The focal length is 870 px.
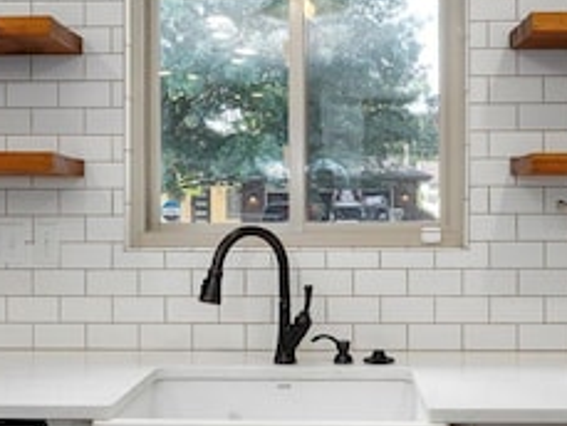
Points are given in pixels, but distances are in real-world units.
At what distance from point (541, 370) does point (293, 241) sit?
0.79 meters

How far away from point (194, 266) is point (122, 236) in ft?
0.74

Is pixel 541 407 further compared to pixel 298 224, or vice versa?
pixel 298 224

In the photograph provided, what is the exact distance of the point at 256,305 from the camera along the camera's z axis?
252cm

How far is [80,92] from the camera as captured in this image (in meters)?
2.56

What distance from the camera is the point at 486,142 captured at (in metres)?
2.46

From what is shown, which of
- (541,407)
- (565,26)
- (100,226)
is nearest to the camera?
(541,407)

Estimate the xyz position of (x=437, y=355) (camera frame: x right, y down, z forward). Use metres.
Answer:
(0.44, 0.40, 2.44)

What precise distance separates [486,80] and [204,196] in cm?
90

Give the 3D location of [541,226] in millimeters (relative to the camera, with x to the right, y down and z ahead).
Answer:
(739, 39, 2447)

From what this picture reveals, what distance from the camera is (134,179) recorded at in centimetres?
259

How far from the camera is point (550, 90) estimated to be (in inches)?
95.7

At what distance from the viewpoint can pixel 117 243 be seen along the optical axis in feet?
8.36

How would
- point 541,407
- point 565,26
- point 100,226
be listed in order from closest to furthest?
1. point 541,407
2. point 565,26
3. point 100,226

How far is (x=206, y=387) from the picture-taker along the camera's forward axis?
233 centimetres

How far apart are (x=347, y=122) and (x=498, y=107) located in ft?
1.46

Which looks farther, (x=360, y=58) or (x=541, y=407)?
(x=360, y=58)

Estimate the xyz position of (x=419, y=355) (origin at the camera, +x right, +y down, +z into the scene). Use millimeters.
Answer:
(388, 404, 2438)

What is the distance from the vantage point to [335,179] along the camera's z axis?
260 centimetres

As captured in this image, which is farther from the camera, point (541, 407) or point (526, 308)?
point (526, 308)

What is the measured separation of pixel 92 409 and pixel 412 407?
0.82 meters

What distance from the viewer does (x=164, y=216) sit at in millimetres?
2642

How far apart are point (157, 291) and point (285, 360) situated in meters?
0.47
